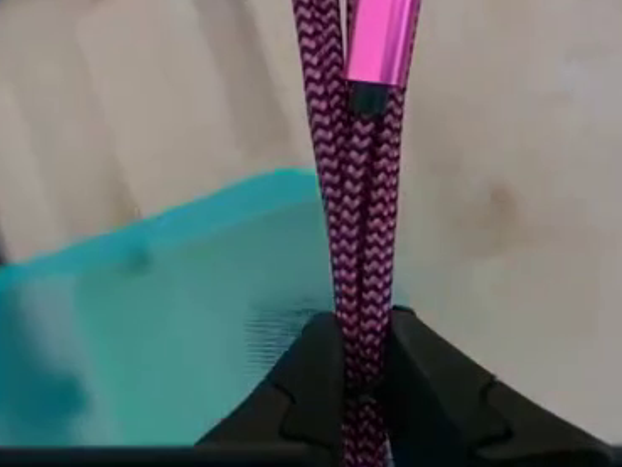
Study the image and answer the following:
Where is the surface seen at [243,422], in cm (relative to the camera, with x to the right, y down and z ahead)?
(-0.8, 2.2, 6.3)

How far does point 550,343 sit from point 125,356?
20.6 centimetres

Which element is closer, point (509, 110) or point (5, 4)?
point (509, 110)

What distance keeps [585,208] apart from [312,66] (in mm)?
162

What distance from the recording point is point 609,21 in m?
0.204

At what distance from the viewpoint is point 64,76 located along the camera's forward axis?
0.909ft

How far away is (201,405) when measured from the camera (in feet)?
0.892

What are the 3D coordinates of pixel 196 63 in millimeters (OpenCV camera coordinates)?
(-54, -79, 255)

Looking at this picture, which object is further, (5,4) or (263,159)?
(5,4)

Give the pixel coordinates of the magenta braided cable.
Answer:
(348, 186)

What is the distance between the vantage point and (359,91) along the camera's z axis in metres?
0.089

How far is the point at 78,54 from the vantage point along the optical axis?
27.3 cm

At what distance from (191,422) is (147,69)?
0.176 metres

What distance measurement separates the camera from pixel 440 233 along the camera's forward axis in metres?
0.230

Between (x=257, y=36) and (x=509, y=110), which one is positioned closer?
(x=509, y=110)

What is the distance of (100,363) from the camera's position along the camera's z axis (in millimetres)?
289

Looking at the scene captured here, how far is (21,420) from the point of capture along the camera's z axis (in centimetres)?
25.1

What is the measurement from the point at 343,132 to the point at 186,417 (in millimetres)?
225
